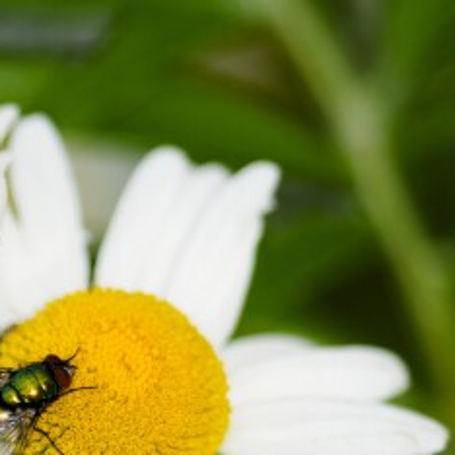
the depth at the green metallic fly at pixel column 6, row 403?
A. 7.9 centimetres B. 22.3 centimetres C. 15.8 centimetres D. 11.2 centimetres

C. 15.8 centimetres

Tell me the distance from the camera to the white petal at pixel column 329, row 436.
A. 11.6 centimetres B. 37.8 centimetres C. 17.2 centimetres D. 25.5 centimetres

C. 17.2 centimetres

